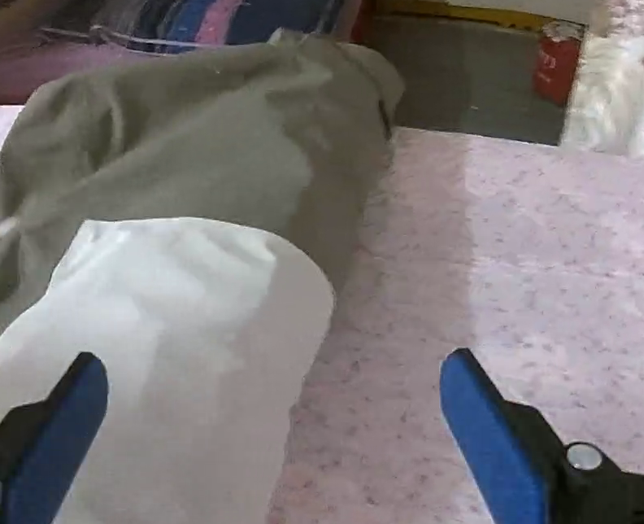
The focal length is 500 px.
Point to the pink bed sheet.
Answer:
(596, 302)

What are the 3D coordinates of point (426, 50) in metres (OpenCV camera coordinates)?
(0.484, -0.928, 2.064)

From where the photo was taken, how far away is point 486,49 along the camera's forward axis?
2.078m

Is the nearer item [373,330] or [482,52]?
[373,330]

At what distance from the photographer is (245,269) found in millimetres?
209

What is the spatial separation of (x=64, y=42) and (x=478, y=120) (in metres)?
1.430

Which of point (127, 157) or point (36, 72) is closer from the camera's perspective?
point (127, 157)

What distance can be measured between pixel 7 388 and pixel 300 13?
1225mm

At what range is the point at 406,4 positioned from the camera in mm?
2303

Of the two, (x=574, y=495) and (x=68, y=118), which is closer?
(x=574, y=495)

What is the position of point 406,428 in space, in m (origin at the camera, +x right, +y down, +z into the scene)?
(0.045, 0.087, 0.250)

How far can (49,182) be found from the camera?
27.5 cm

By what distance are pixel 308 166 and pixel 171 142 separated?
0.084 m

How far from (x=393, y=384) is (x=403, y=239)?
10.9cm

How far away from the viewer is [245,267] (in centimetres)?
20.9

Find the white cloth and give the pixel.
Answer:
(181, 334)

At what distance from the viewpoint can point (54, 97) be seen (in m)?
0.291

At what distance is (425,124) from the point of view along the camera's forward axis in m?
1.683

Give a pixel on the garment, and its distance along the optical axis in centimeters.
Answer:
[189, 139], 27.7 centimeters

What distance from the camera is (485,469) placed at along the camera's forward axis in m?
0.092
